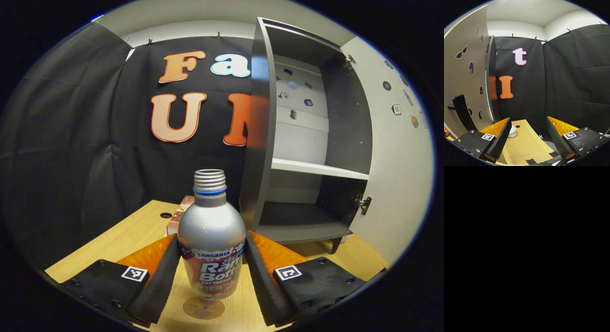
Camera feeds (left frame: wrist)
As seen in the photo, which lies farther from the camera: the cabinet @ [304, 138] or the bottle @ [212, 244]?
cabinet

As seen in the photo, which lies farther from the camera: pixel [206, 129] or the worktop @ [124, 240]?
pixel [206, 129]

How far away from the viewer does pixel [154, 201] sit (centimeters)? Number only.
72.9

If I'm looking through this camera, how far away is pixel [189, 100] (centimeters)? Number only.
73.0

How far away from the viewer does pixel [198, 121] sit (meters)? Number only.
0.749

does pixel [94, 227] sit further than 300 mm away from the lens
yes

